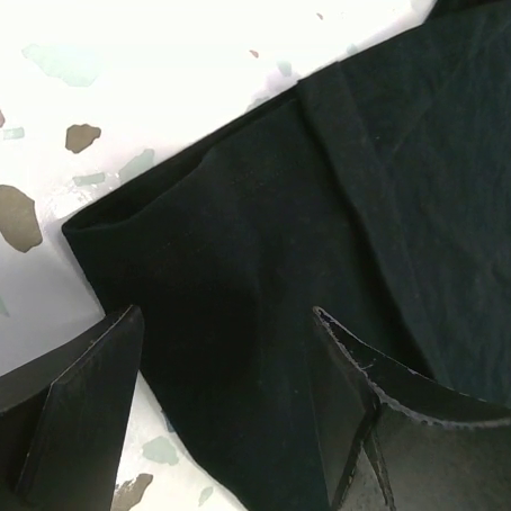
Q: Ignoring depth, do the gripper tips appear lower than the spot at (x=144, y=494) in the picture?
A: no
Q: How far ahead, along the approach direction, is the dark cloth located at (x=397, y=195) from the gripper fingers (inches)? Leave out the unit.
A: 3.5
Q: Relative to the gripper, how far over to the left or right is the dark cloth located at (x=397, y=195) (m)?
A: right 0.088
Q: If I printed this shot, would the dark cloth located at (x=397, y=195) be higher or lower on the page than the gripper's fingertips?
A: higher
